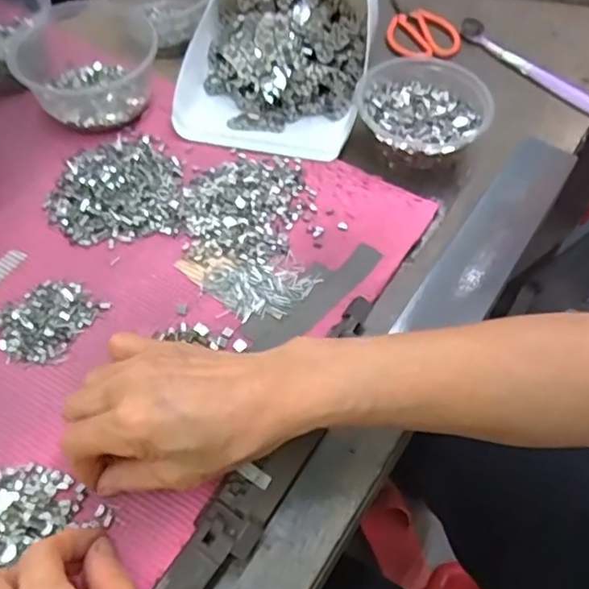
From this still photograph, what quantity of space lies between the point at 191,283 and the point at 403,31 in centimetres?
36.0

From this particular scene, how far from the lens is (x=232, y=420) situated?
297 mm

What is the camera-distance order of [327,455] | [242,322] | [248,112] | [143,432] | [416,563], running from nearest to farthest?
[143,432] → [327,455] → [242,322] → [248,112] → [416,563]

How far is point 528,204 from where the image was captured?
466 millimetres

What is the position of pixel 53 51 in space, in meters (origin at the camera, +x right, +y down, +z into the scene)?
(-0.214, -0.217, 0.542)

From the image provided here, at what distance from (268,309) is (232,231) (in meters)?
0.07

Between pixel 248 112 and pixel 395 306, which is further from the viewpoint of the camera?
pixel 248 112

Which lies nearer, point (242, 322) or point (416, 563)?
point (242, 322)

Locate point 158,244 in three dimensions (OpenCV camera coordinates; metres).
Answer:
(-0.099, -0.037, 0.443)

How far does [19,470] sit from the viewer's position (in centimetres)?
35.0

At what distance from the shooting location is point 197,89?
0.53m

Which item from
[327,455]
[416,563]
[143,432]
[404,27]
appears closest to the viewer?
[143,432]

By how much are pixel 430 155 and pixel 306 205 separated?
0.338ft

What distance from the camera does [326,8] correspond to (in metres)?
0.52

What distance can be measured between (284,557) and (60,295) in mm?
224

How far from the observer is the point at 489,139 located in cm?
50.6

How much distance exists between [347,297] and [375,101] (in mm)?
178

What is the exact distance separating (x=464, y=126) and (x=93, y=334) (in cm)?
31.9

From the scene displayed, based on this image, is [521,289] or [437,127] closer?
[437,127]

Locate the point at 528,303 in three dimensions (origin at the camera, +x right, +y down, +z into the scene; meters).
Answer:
(0.431, 0.016, 1.098)

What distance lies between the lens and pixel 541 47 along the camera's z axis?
62.6cm

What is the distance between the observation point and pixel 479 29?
1.909ft

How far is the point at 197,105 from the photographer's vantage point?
51.7cm
